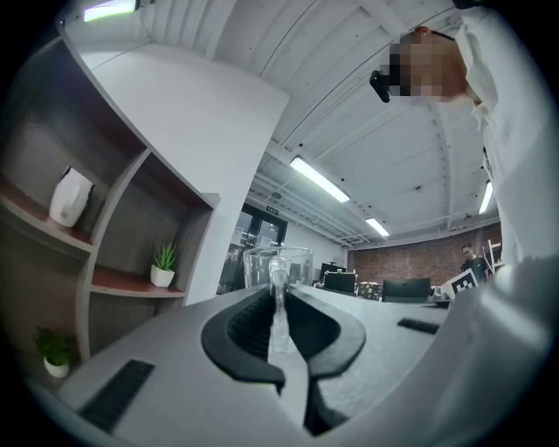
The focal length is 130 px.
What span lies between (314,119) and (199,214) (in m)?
1.756

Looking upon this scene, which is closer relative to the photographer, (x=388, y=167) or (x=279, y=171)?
(x=388, y=167)

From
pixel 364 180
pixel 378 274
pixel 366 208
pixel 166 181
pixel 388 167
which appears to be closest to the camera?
pixel 166 181

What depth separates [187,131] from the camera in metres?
0.531

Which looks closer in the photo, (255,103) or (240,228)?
(255,103)

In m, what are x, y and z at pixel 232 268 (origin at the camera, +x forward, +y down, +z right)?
(2.964, 1.169, -1.084)

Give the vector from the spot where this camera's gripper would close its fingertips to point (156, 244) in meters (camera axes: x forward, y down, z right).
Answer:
(0.213, 0.025, -0.387)

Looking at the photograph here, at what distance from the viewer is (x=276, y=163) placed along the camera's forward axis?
2264mm

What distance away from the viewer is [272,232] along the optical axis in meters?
3.767

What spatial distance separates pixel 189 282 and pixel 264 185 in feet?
8.161

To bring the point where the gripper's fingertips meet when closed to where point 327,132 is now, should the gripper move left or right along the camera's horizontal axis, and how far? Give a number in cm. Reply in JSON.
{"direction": "right", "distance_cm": 65.3}

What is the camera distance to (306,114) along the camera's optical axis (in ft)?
4.484

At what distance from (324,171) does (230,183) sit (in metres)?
2.015

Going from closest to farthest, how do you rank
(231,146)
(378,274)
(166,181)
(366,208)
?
(166,181), (231,146), (366,208), (378,274)

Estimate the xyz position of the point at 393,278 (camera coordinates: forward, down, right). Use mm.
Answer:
(3189, 1853, 3672)

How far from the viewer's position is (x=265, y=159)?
2.210m

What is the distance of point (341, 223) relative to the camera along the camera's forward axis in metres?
3.548

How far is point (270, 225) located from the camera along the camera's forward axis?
3.787m

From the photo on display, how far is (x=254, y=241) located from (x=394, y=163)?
3397mm

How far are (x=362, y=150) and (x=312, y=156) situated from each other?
0.764 meters

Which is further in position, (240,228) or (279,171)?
(240,228)

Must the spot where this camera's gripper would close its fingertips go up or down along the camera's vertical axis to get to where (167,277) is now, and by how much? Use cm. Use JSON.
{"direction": "down", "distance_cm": 10.3}

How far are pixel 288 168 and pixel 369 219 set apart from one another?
2042 mm

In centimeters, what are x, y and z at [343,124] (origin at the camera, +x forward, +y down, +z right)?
(135.1, -121.4, 83.3)

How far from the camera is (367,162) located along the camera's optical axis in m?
1.749

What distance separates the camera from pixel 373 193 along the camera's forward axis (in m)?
2.307

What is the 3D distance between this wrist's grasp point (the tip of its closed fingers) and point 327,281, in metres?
2.458
